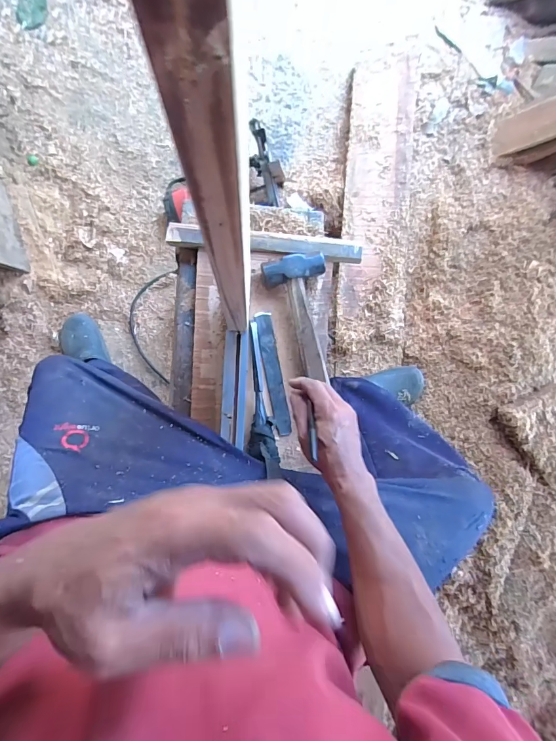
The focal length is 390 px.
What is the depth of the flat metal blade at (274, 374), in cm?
65.3
